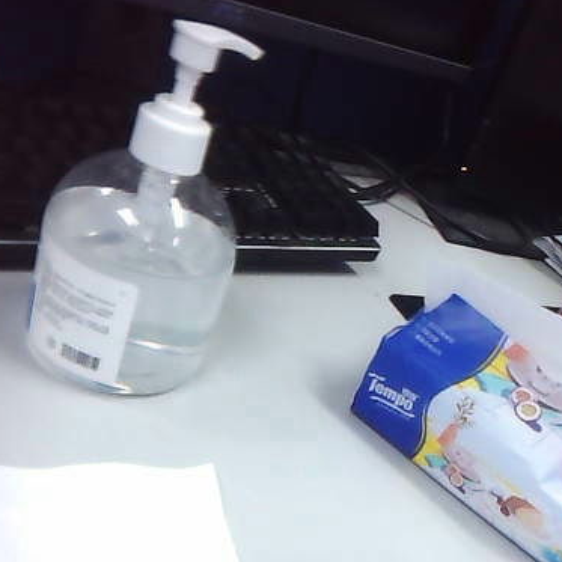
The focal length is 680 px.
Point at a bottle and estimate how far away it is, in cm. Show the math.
Location: (136, 250)
Opposite edges: (114, 392), (162, 93)
Apparent size = sqrt((162 - 114)**2 + (392 - 93)**2) = 303 px
True size ~ 13.5 cm
Depth = focal length * true size / apparent size = 680 * 13.5 / 303 = 30.3 cm
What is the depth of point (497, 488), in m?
0.341
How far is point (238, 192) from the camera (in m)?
0.471
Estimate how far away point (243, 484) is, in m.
0.312
